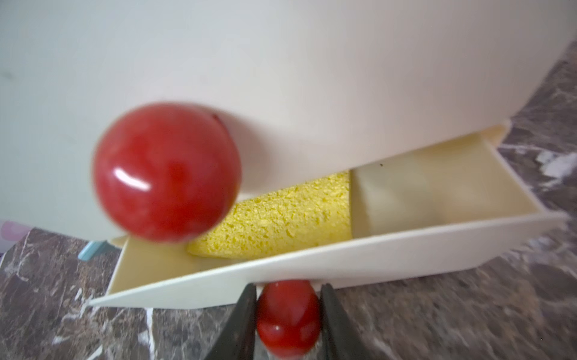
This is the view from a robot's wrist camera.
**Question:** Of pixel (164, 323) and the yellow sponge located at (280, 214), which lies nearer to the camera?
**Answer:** Looks like the yellow sponge located at (280, 214).

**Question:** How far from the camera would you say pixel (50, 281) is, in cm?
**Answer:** Its depth is about 23.6 cm.

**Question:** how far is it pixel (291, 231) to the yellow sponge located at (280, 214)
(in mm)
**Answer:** Approximately 11 mm.

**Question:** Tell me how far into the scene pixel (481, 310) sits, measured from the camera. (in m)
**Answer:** Around 0.100 m.

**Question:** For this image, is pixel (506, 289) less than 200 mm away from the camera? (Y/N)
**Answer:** Y

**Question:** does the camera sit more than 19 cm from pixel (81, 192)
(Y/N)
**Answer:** N

